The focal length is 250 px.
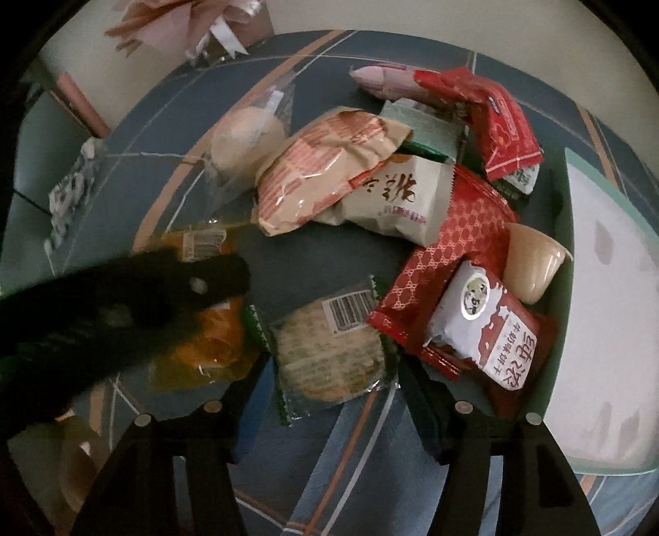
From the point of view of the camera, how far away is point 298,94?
0.674 ft

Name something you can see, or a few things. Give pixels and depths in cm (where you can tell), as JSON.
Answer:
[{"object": "white packet", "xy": [395, 198], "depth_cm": 12.0}, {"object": "milk-candy packet", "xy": [489, 325], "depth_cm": 9.6}, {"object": "jelly cup", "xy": [531, 264], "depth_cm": 10.4}, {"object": "clear green-edged packet", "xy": [329, 354]}, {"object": "beige-red packet", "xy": [329, 181], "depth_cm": 11.7}, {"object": "pink bouquet", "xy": [173, 24]}]

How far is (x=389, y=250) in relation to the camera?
14.3 centimetres

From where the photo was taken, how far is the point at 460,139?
0.135 metres

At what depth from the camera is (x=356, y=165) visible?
117 millimetres

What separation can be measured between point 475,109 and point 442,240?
0.093m

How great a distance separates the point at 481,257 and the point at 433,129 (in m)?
0.093

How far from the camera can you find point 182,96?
265mm

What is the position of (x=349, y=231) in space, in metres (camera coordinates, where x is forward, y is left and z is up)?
(0.150, -0.010, 0.034)

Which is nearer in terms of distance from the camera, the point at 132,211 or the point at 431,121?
the point at 431,121

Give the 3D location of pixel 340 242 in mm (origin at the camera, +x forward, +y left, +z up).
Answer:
(149, -5, 27)

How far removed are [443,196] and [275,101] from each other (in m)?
0.142

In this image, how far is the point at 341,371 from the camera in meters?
0.118

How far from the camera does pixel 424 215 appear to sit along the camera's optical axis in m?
0.117

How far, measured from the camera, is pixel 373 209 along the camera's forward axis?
124 mm

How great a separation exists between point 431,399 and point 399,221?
8.4cm

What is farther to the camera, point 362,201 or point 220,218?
point 220,218

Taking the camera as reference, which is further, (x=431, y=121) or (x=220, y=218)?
(x=220, y=218)
